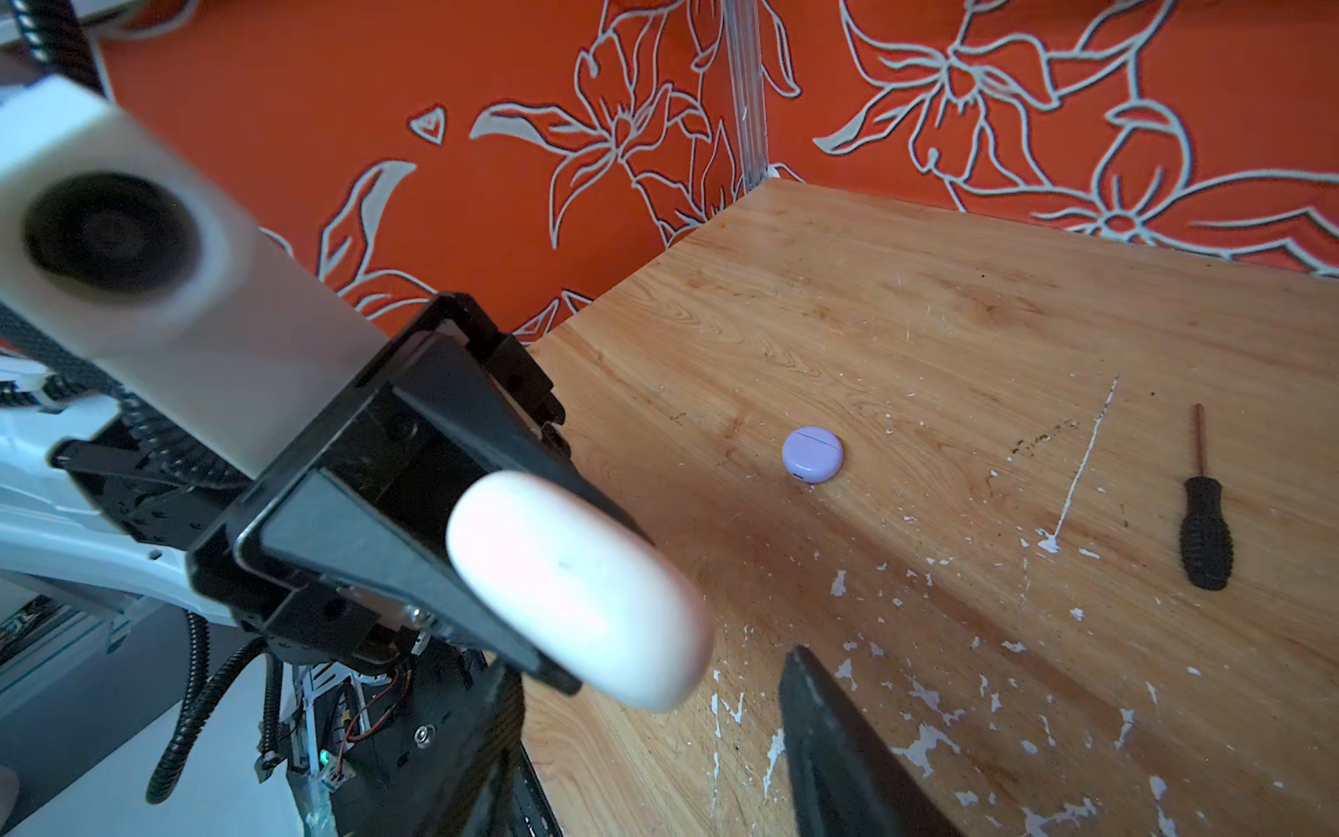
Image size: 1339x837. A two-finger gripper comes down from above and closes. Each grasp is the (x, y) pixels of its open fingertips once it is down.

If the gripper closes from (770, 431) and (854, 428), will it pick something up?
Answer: No

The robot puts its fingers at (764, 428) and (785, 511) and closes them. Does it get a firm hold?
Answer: No

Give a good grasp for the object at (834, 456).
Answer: [[771, 460], [855, 461]]

